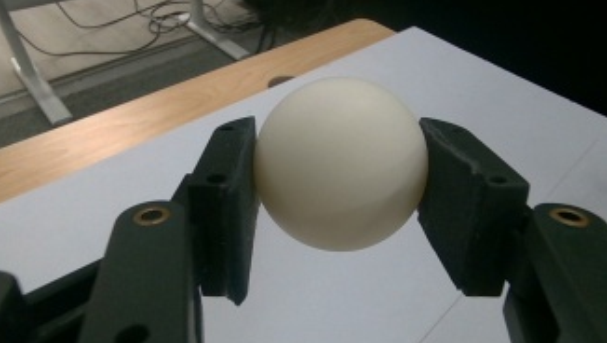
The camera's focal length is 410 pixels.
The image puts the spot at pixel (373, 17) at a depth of 160.7 cm.
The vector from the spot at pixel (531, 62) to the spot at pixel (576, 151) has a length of 87.7 cm.
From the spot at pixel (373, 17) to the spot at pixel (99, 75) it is 116.4 cm.
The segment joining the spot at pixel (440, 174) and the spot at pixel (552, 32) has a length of 125.8 cm.
